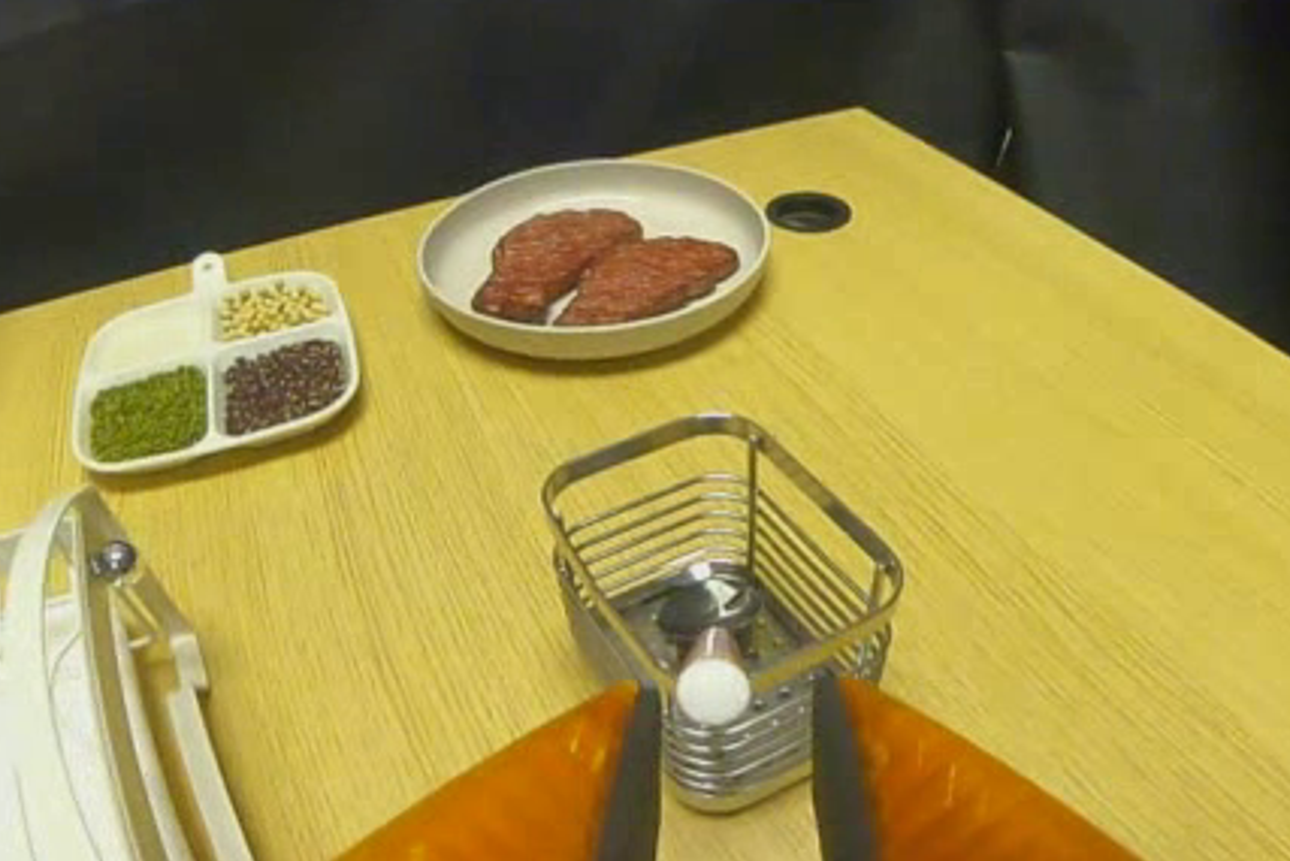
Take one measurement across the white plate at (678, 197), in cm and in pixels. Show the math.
Real size ≈ 19.2 cm
Edges: (418, 259), (765, 259)
Apparent size = 765 − 418 = 347 px
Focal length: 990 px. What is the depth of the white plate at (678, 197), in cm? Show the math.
Depth = focal length × real size ÷ apparent size = 990 × 19.2 ÷ 347 = 54.8 cm
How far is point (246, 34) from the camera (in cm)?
64.9
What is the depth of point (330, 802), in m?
0.248
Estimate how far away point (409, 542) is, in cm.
36.2
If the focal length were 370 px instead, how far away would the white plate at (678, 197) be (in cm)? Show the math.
Depth = focal length × real size ÷ apparent size = 370 × 19.2 ÷ 347 = 20.5 cm
